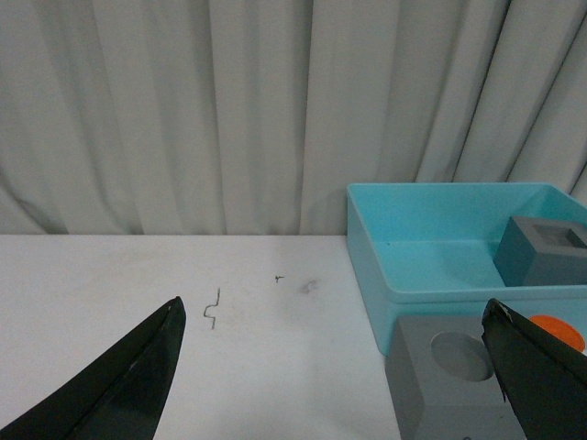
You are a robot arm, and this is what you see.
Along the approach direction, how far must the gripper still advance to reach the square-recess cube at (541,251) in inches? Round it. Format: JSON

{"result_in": 11}

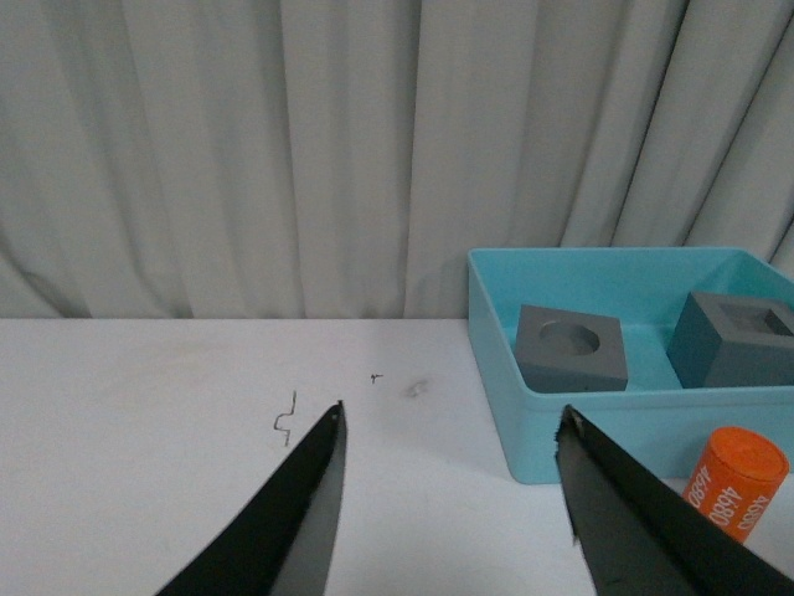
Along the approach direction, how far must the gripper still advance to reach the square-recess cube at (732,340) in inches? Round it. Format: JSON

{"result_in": 11}

